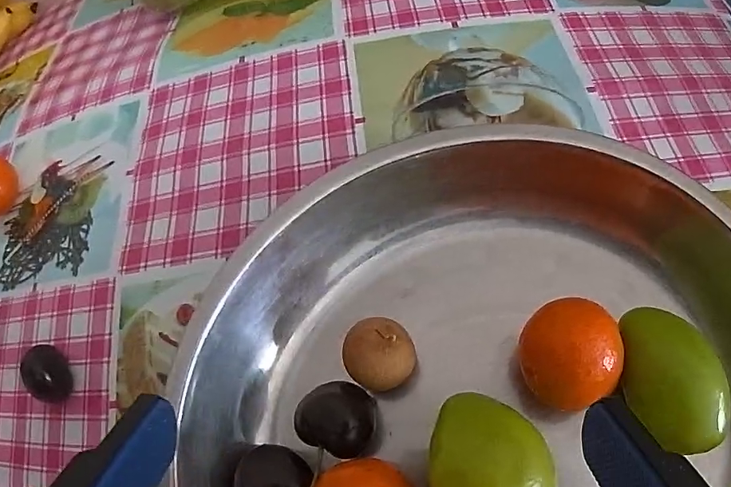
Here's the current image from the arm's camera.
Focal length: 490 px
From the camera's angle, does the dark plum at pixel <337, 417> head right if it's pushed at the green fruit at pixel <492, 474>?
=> Yes
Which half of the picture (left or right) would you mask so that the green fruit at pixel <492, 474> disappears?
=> Right
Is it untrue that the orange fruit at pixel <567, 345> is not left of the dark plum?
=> No
